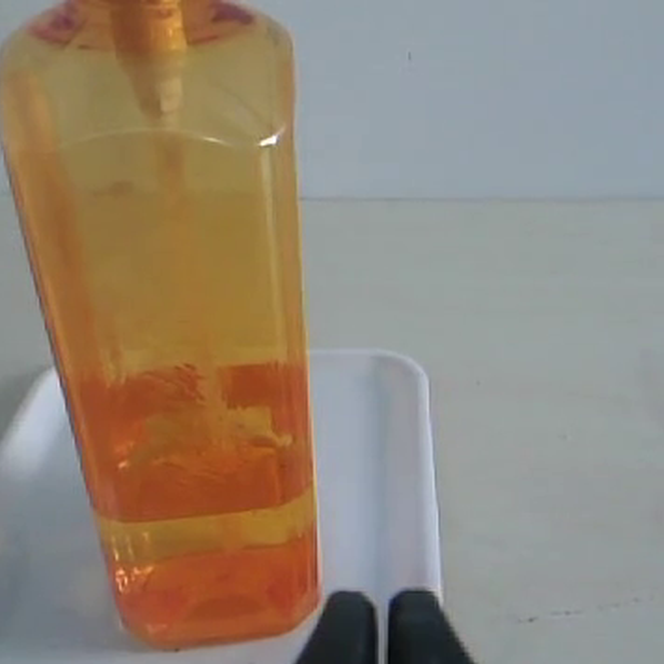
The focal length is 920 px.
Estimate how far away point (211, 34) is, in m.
0.231
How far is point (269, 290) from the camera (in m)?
0.262
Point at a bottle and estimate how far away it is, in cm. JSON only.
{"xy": [148, 110], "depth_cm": 23.0}
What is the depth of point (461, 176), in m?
0.653
